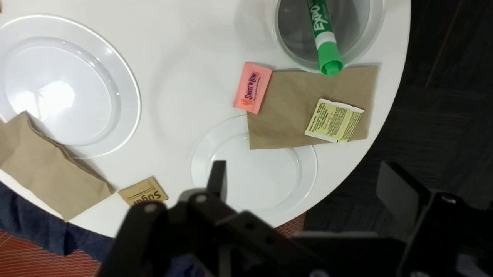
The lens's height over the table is 13.7 inches.
